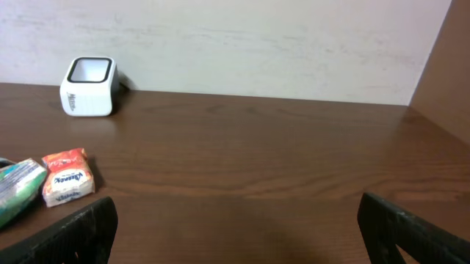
How far to the left or right of where the gripper is pointing is the green packet? -> Left by 23.0cm.
Along the viewing direction, how far away is the green packet? -> 25.9cm.
How far forward of the tool tip is the snack bag at (69, 184), along the tool axis? -> 15.4cm.
Which way is the snack bag at (69, 184) from the gripper, left or right? -> Left.
